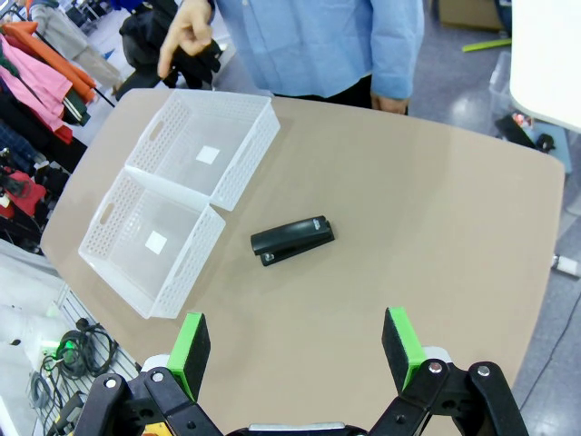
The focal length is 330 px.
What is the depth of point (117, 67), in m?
3.093
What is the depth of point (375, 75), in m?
0.550
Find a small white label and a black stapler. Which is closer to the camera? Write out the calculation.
Small white label: at (209, 153), depth ≈ 65.8 cm
Black stapler: at (285, 241), depth ≈ 46.3 cm
Depths: 46.3 < 65.8
Closer: black stapler
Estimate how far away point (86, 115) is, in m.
1.652
